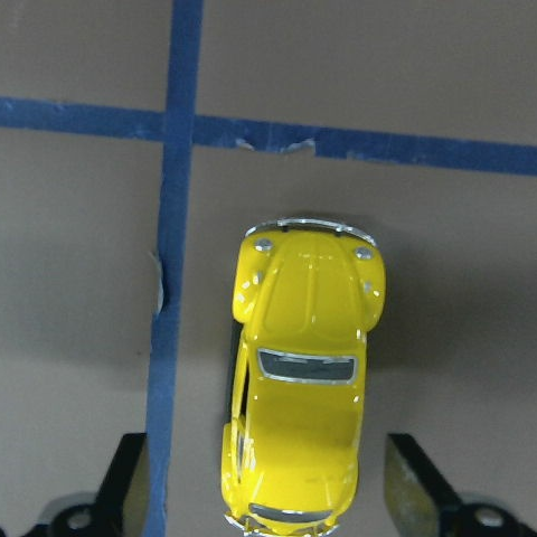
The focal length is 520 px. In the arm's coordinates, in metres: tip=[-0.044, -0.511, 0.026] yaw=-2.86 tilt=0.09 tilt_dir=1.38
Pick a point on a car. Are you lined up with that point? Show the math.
Car: at (309, 284)
Spot straight below the gripper: (264, 456)
Offset right in the picture ≈ 0.014 m
Offset up in the picture ≈ 0.052 m
Picture right, in the arm's axes = (cos(yaw), sin(yaw)) = (cos(-2.86), sin(-2.86)) = (-0.961, -0.278)
Picture up, in the arm's axes = (-sin(yaw), cos(yaw)) = (0.278, -0.961)
Move = offset right · picture right + offset up · picture up = 0.014 · (-0.961, -0.278) + 0.052 · (0.278, -0.961) = (0.001, -0.054) m
Target = tip + move = (-0.044, -0.511) + (0.001, -0.054) = (-0.043, -0.565) m
Distance to move = √(0.001² + (-0.054)²) = 0.054 m
Lined up (within 0.02 m)? 0.054 ≥ 0.02, so no
